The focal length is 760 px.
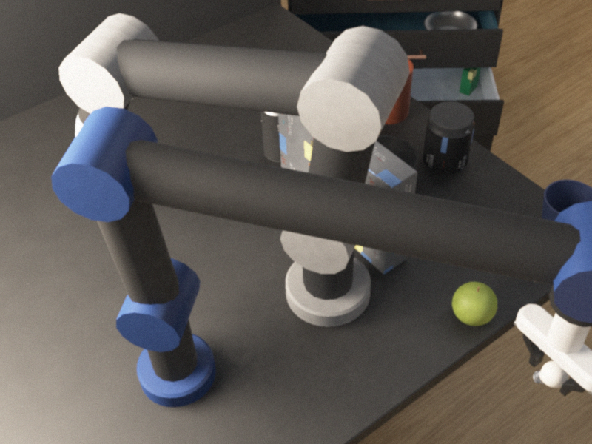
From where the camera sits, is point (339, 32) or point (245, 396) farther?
point (339, 32)

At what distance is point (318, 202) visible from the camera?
78.2 centimetres

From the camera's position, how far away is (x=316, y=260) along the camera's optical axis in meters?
1.10

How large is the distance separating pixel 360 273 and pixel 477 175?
1.160 feet

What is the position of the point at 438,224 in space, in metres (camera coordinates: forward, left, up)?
(0.772, -0.145, -0.003)

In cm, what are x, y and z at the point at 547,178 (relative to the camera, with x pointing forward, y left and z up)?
(229.5, -76.3, 13.1)

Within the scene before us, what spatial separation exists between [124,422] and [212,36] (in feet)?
3.24

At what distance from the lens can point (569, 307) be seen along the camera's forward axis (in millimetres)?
779

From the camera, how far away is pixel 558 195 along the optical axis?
50.68 inches

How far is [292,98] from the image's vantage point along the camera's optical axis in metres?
0.93

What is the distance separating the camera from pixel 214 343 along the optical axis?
3.893ft

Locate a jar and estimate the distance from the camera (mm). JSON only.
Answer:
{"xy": [448, 138], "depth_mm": 1360}

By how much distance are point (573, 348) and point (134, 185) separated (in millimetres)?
530

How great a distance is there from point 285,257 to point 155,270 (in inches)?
15.85

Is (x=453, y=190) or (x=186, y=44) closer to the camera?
(x=186, y=44)

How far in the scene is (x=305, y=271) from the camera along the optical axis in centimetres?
117.8

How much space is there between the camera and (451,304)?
4.018 ft

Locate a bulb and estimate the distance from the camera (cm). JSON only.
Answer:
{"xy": [551, 375], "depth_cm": 93.1}

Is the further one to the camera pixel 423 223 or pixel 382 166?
pixel 382 166
